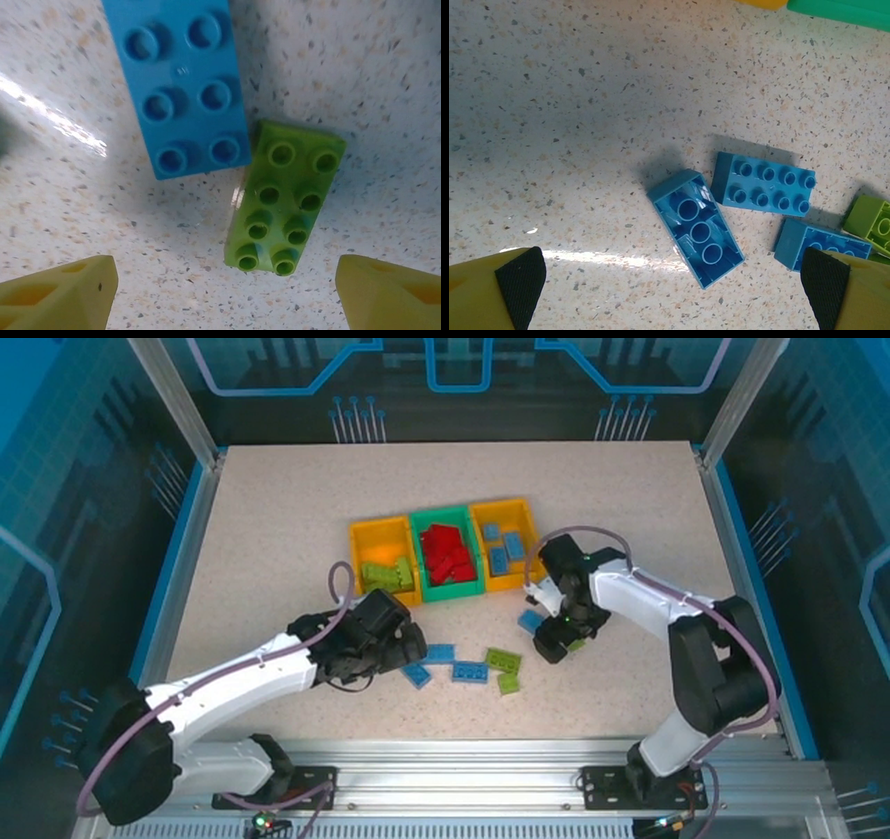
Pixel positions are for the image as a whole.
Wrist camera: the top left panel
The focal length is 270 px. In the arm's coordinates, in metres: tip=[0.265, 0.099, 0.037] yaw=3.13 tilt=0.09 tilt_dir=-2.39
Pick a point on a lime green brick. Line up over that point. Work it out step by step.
Lime green brick: pixel (286, 196)
Where the gripper would land: (221, 222)
Error right in the image ~ 0.025 m
Error up in the image ~ 0.018 m
Image right, in the arm's axes = (cos(yaw), sin(yaw)) = (cos(3.13), sin(3.13)) = (-1.000, 0.012)
Image up, in the arm's axes = (-sin(yaw), cos(yaw)) = (-0.012, -1.000)
Move = error right * image right + error up * image up = 0.025 * (-1.000, 0.012) + 0.018 * (-0.012, -1.000) = (-0.025, -0.018) m
New position = tip + move = (0.265, 0.099) + (-0.025, -0.018) = (0.240, 0.081) m
Distance to move = sqrt((-0.025)**2 + (-0.018)**2) = 0.031 m
Lined up before moving (within 0.02 m)? 0.031 >= 0.02, so no
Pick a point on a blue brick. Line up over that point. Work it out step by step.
Blue brick: pixel (183, 89)
Where the gripper would land: (221, 222)
Error right in the image ~ -0.011 m
Error up in the image ~ 0.059 m
Image right, in the arm's axes = (cos(yaw), sin(yaw)) = (cos(3.13), sin(3.13)) = (-1.000, 0.012)
Image up, in the arm's axes = (-sin(yaw), cos(yaw)) = (-0.012, -1.000)
Move = error right * image right + error up * image up = -0.011 * (-1.000, 0.012) + 0.059 * (-0.012, -1.000) = (0.010, -0.059) m
New position = tip + move = (0.265, 0.099) + (0.010, -0.059) = (0.275, 0.040) m
Distance to move = sqrt(0.010**2 + (-0.059)**2) = 0.060 m
Lined up before moving (within 0.02 m)? 0.060 >= 0.02, so no
